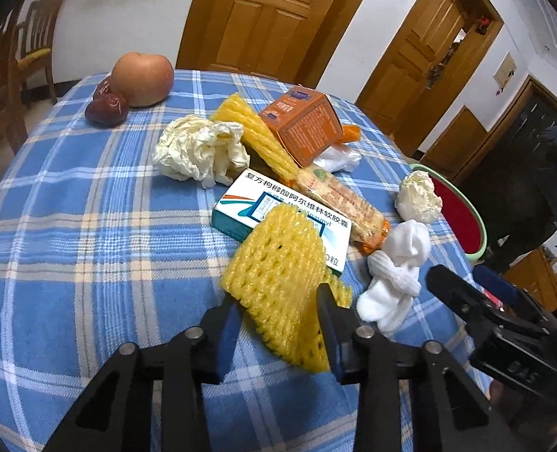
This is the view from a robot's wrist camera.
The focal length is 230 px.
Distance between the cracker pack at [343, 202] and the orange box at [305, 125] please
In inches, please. I get 2.6 in.
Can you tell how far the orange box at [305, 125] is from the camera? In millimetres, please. The camera is 159 mm from the orange box at [305, 125].
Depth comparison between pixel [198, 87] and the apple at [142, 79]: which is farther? Looks like pixel [198, 87].
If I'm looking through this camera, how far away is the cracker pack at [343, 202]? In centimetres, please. About 17.9 cm from the camera.
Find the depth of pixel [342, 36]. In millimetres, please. About 1120 mm.
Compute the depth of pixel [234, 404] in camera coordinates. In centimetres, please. That's 8.9 cm.
